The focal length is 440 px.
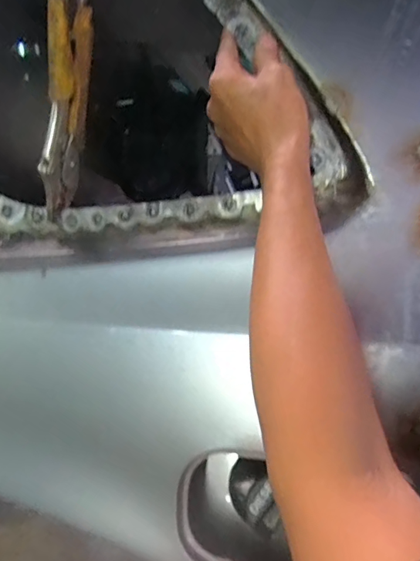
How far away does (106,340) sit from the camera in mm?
424

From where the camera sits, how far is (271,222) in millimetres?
317

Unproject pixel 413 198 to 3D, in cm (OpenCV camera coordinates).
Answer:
(17.7, -7.1, 37.7)

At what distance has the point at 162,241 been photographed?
435 mm

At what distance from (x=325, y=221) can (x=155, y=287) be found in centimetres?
16.9

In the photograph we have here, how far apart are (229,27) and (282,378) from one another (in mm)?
342

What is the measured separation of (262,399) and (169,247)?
0.727 ft

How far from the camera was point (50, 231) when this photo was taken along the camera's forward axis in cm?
48.1

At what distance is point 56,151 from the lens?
1.424 feet

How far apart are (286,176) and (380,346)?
162 millimetres

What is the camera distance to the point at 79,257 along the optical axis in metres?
0.448

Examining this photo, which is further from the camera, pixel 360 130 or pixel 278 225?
pixel 360 130

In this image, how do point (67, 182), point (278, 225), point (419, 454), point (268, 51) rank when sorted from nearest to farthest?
point (278, 225) → point (419, 454) → point (268, 51) → point (67, 182)

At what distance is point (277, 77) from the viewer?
0.363m

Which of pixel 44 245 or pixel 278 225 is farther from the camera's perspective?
pixel 44 245

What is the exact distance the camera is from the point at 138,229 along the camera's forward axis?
1.484 ft

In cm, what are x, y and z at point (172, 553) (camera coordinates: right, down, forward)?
(-3.6, 26.4, 41.2)

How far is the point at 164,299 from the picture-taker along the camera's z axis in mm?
414

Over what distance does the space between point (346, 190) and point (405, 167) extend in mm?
52

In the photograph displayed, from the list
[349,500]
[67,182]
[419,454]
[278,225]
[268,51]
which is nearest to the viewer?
[349,500]

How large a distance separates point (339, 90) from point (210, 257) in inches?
7.20

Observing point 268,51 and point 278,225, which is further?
point 268,51

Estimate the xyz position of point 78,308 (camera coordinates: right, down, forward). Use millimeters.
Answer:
(-127, 27, 432)
